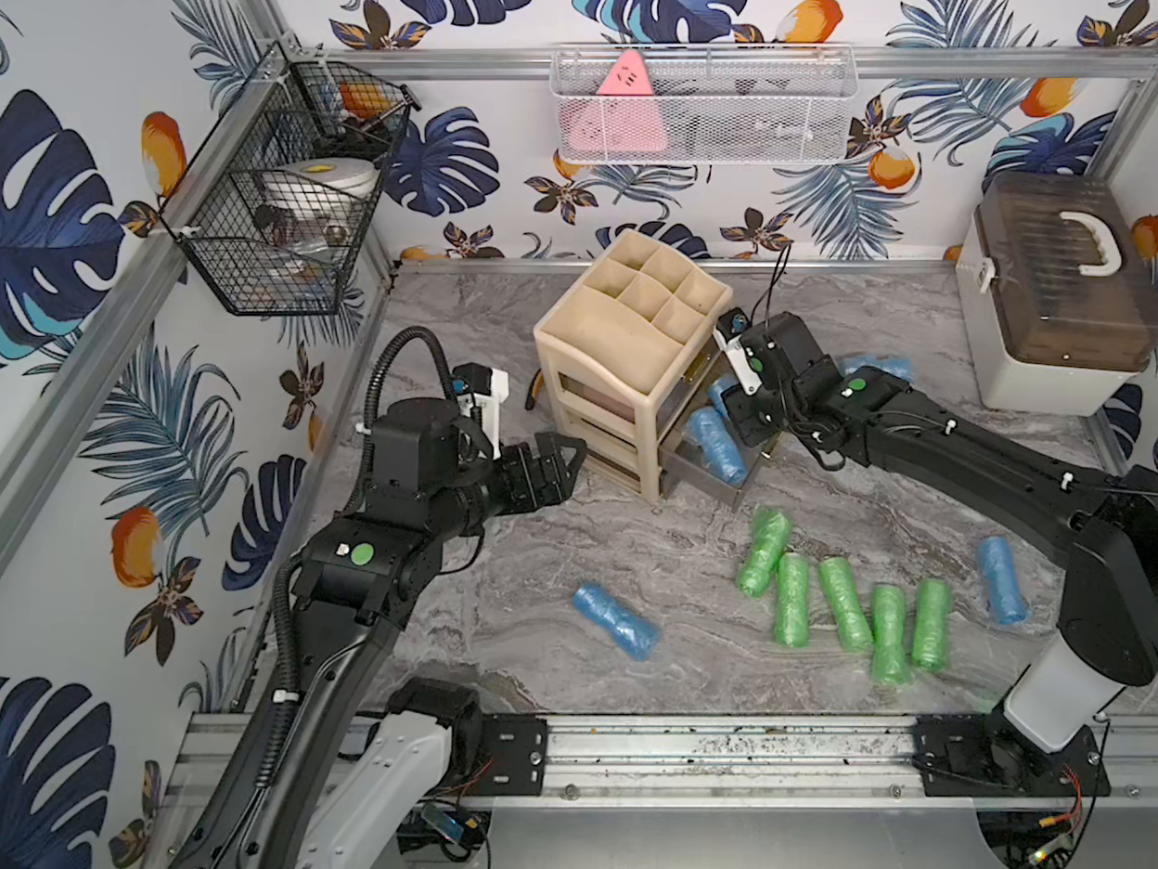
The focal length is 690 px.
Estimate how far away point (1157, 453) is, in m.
0.984
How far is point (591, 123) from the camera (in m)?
0.900
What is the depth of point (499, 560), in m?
0.907
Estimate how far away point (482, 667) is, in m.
0.823
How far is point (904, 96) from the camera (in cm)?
102.5
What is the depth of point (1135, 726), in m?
0.794
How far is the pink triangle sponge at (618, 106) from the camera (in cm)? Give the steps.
Endpoints: (618, 58), (618, 153)
True size ≈ 12.0 cm
Size in pixels = 153 - 58 = 95 px
Distance = focal length × true size / size in pixels = 690 × 12.0 / 95 = 87.2 cm
